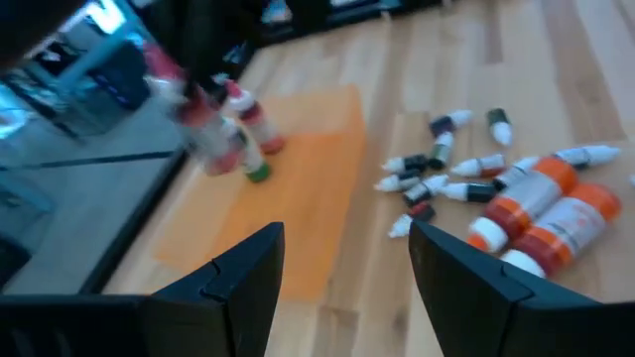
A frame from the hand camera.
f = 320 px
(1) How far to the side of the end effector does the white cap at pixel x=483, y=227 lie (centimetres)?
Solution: right 12.3
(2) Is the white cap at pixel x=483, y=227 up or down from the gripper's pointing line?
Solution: down
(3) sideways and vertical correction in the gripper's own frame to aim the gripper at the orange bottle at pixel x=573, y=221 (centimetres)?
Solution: right 17.6 and down 5.2
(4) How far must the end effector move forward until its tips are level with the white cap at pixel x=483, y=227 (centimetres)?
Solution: 13.6
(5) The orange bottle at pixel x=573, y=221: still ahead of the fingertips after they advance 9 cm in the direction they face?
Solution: Yep.
